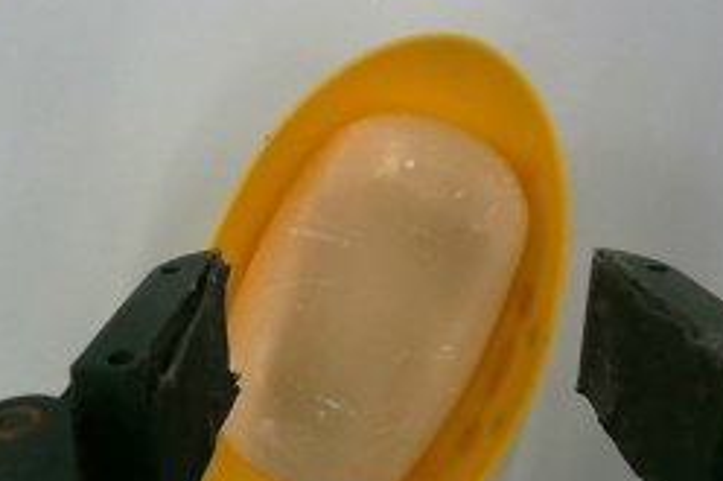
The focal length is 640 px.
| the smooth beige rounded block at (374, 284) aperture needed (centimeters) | 5.7 |
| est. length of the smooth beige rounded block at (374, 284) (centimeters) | 9.0 |
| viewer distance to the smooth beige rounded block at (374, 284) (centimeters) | 14.4 |
